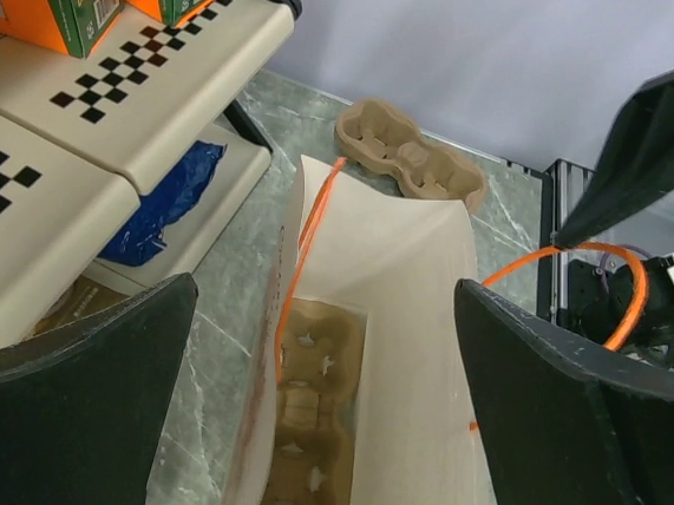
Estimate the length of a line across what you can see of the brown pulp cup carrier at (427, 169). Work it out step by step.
Real size ≈ 21.4 cm
Endpoints: (344, 112), (479, 205)
Size in the image = sqrt((479 - 344)^2 + (205 - 112)^2) = 164 px
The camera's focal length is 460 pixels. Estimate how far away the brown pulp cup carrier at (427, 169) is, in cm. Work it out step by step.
Depth = focal length * real size / size in the image = 460 * 21.4 / 164 = 60.0 cm
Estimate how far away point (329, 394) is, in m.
0.464
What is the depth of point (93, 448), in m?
0.090
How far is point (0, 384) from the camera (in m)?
0.066
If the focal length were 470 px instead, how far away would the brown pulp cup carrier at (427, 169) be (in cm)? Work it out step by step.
Depth = focal length * real size / size in the image = 470 * 21.4 / 164 = 61.3 cm
